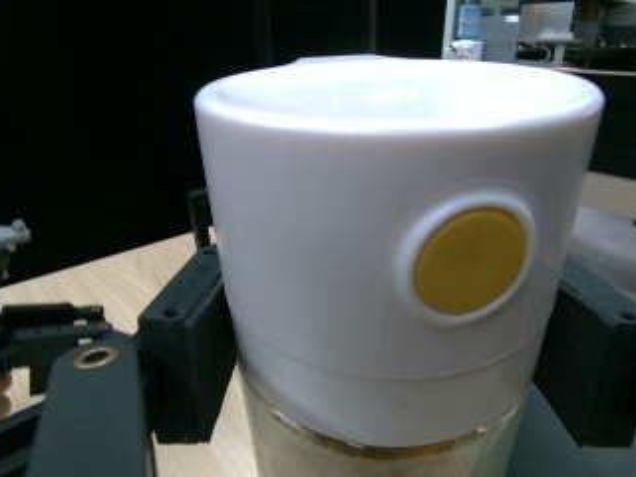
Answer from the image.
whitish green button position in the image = Whitish green button not found
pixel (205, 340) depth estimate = 0.07m
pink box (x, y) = Can't see any pink box
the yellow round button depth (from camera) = 0.05m
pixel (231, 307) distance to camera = 0.07m
